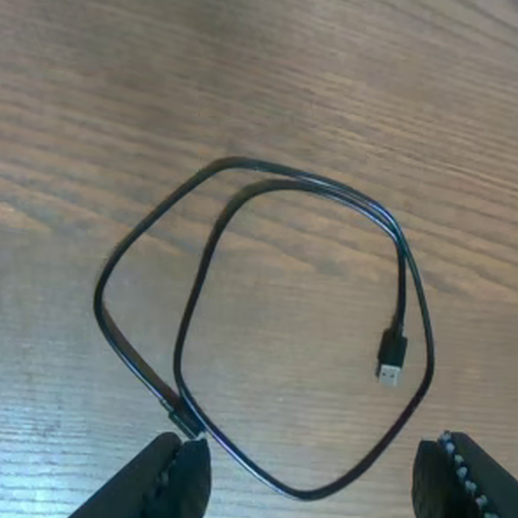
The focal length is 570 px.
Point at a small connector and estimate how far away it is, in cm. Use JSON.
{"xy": [394, 343], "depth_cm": 38.4}
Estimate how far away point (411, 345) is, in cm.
39.6
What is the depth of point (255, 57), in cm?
37.0
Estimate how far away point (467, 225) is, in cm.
41.8
